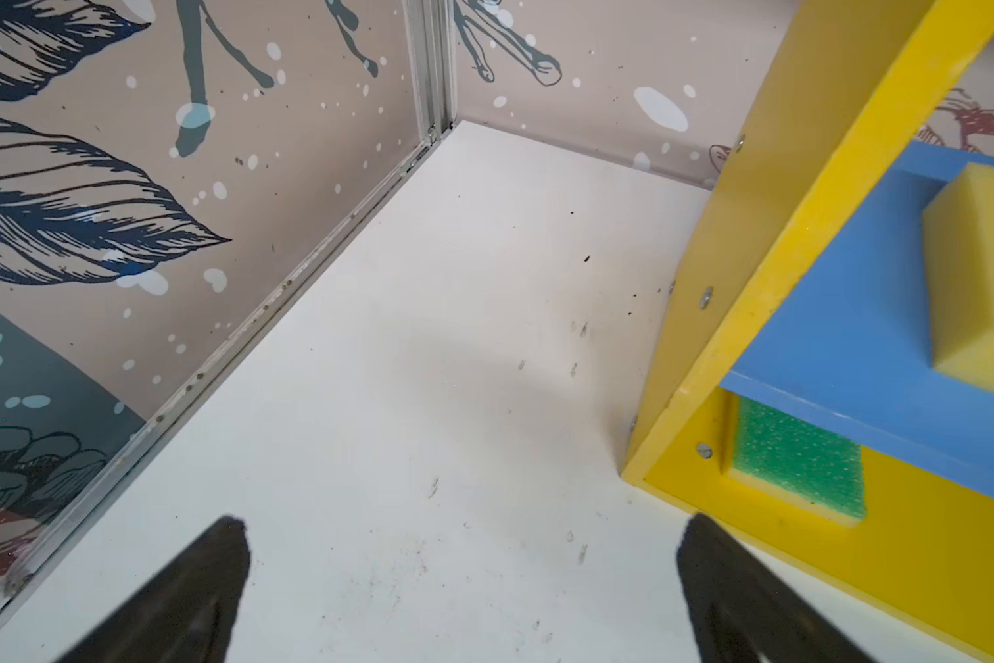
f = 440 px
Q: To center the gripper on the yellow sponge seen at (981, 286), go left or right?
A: right
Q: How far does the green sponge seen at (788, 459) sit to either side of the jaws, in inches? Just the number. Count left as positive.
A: -7.8
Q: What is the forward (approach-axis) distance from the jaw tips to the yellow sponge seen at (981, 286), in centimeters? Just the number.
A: 8.6
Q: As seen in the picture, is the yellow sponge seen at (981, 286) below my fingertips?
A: no
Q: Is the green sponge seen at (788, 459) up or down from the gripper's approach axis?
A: down
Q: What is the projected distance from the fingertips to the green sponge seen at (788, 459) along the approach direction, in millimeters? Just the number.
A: 127
